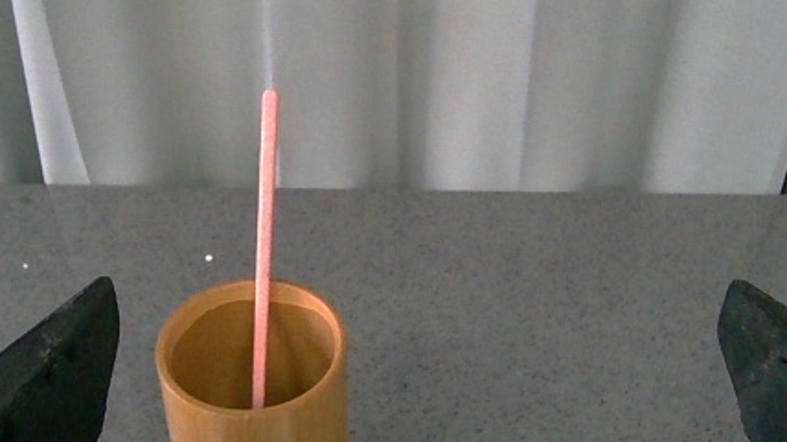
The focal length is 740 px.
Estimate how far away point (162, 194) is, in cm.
64.0
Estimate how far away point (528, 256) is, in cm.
55.9
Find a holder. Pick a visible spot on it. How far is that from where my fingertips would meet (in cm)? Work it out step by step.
Where the fingertips would meet: at (402, 299), depth ≈ 10.0 cm
Holder: at (250, 439), depth ≈ 28.6 cm
Forward = object depth - fingertip depth = 28.6 - 10.0 = 18.6 cm
Right of the fingertips ≈ -4.5 cm
Down from the fingertips ≈ 9.6 cm
Straight-line distance = √(forward² + right² + down²) = √(18.6² + (-4.5)² + 9.6²) = 21.4 cm
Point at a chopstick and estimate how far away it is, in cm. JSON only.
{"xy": [263, 234], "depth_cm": 33.7}
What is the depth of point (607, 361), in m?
0.47
